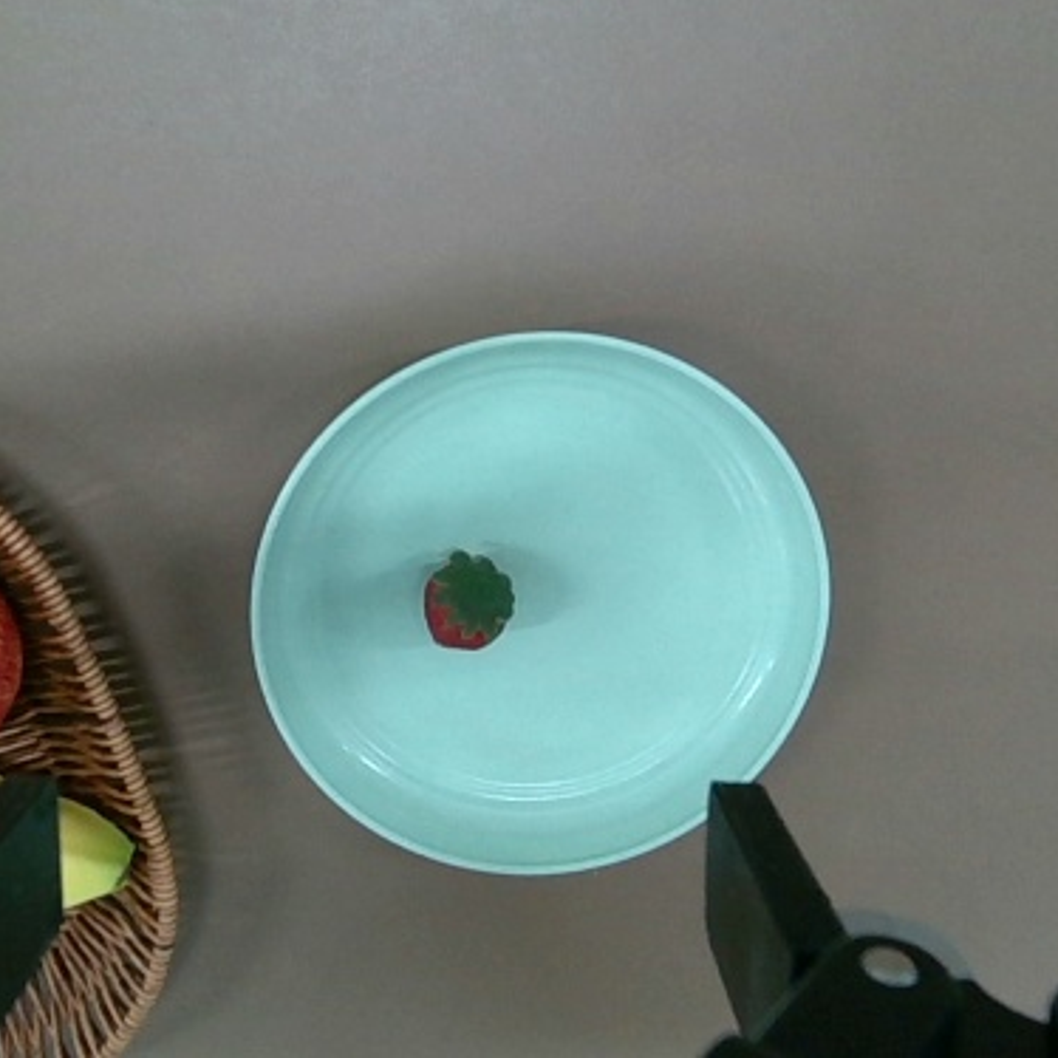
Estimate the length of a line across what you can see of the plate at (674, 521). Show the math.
Physical size ≈ 19.7 cm
Edges: (320, 789), (757, 417)
Size in the image = √((757 - 320)² + (789 - 417)²) = 574 px
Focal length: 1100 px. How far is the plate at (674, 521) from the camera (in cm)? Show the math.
Depth = focal length · physical size / size in the image = 1100 · 19.7 / 574 = 37.8 cm
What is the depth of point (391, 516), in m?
0.38
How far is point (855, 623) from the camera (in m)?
0.40
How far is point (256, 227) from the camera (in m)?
0.36
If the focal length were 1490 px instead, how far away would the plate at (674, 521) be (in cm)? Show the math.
Depth = focal length · physical size / size in the image = 1490 · 19.7 / 574 = 51.1 cm
